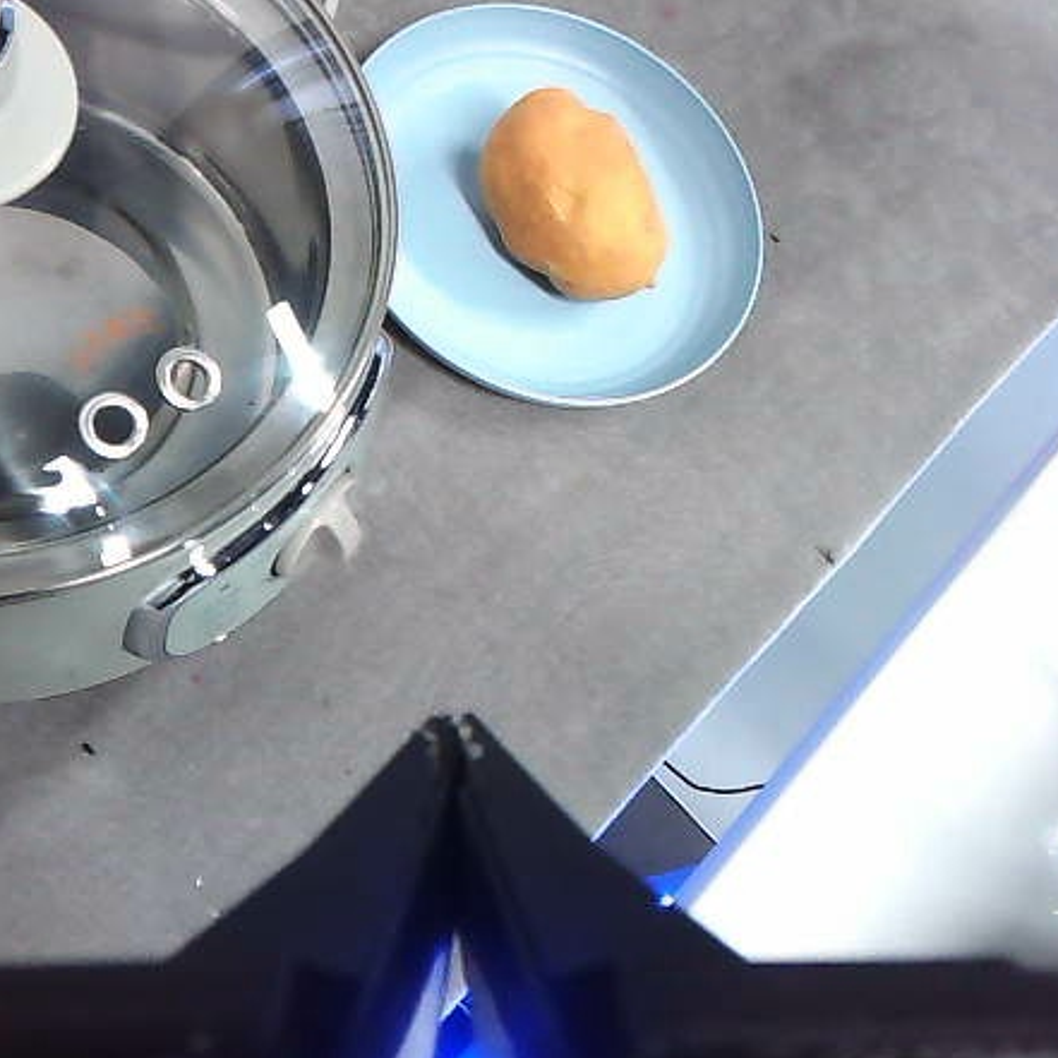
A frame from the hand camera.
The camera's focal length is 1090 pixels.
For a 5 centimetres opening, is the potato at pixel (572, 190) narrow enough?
No
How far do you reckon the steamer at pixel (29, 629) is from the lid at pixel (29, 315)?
Roughly 15.5 centimetres.
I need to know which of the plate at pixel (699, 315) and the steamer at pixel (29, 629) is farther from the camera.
The plate sits farther back.
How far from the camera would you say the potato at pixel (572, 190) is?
45.1 centimetres, roughly.
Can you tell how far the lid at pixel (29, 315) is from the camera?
That's 39.1 centimetres.
